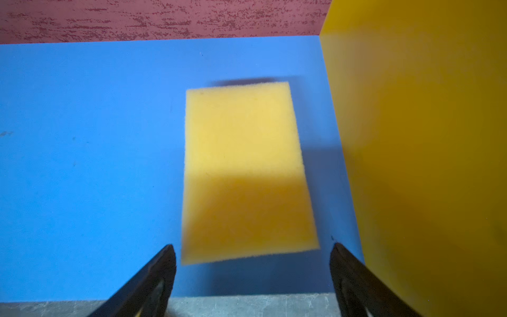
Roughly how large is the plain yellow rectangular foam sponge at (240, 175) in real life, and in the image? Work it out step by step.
Actual span ≈ 9.6 cm
Edge pixels: (230, 86), (250, 256)
Span in pixels = √((250 - 230)² + (256 - 86)²) = 171 px
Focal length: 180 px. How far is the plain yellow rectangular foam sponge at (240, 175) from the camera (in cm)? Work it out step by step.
Distance = focal length · actual span / span in pixels = 180 · 9.6 / 171 = 10.1 cm
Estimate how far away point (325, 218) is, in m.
0.121
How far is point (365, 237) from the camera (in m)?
0.112
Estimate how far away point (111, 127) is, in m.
0.144
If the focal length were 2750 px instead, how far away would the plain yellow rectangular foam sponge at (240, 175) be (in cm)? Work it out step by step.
Distance = focal length · actual span / span in pixels = 2750 · 9.6 / 171 = 154.4 cm
